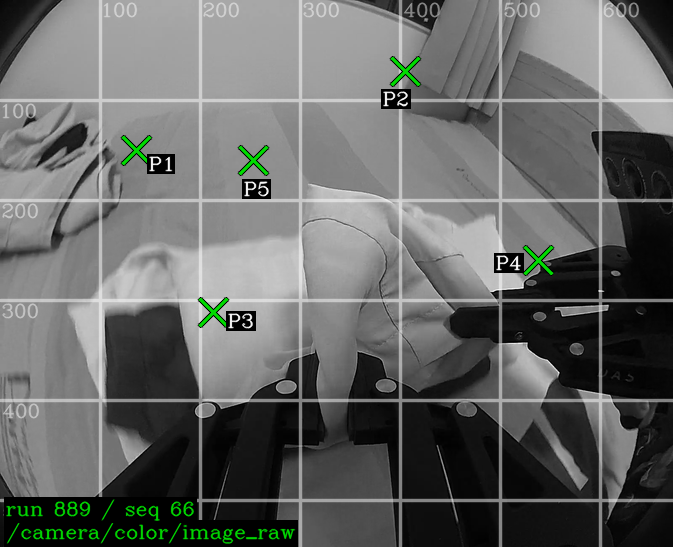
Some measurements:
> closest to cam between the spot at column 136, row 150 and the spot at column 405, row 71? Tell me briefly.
Should be the spot at column 136, row 150.
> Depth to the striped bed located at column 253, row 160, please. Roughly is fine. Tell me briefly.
The striped bed located at column 253, row 160 sits about 41 centimetres away.
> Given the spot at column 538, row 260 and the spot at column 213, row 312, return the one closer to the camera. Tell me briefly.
the spot at column 213, row 312
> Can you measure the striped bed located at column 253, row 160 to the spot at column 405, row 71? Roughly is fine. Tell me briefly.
My estimate is 74 centimetres.
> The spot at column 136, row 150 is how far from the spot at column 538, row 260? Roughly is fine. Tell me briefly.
They're about 89 centimetres apart.
